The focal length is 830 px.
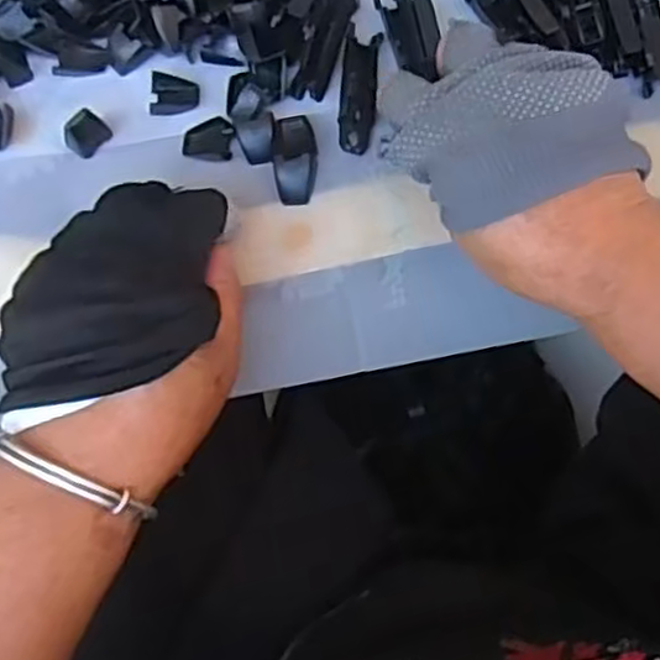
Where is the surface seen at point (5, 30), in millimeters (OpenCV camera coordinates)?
(-152, -145, 409)

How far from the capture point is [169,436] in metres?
0.323

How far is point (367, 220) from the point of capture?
382 millimetres

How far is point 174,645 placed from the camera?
0.418 m

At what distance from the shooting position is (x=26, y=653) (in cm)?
29.8

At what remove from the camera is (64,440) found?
31.5 cm

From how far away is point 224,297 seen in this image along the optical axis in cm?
35.6

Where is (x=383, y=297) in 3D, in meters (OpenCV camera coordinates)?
(0.026, -0.016, 0.379)

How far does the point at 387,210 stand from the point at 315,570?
0.672 feet

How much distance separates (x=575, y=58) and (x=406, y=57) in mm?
93

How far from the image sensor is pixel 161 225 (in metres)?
0.331

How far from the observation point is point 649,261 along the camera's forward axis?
29.5cm

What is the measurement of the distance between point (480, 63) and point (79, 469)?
21.3cm

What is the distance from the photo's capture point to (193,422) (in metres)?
0.329

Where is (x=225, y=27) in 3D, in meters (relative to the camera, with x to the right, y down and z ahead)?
(-0.049, -0.148, 0.399)

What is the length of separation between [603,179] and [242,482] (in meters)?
0.253
